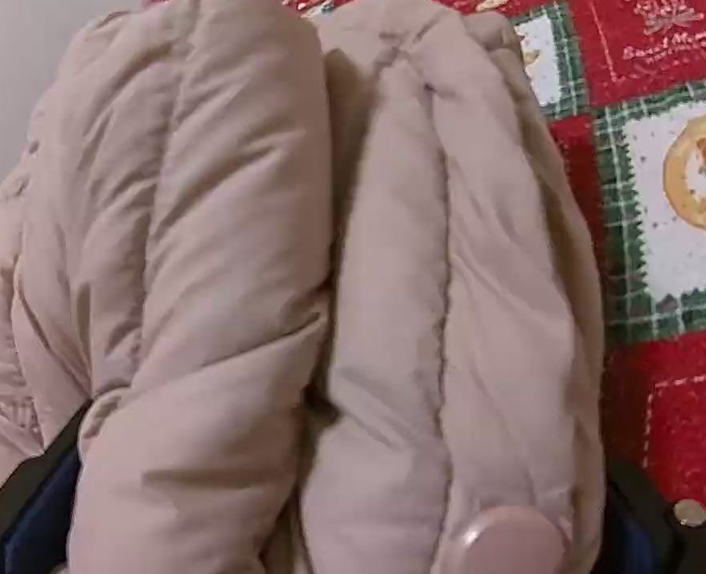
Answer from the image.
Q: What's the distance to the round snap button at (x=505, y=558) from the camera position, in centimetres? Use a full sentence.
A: The depth of the round snap button at (x=505, y=558) is 6.1 centimetres.
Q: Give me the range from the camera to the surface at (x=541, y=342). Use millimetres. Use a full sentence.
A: The surface at (x=541, y=342) appears at a camera distance of 70 millimetres.
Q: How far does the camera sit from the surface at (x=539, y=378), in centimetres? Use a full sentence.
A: The distance from the camera to the surface at (x=539, y=378) is 6.8 centimetres.
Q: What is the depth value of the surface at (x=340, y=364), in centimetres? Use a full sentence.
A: The surface at (x=340, y=364) is at a depth of 7.8 centimetres.
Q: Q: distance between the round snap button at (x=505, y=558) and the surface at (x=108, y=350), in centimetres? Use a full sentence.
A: Measured point to point, the round snap button at (x=505, y=558) and the surface at (x=108, y=350) are 7.3 centimetres apart.
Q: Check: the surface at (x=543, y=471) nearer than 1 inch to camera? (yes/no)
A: No.
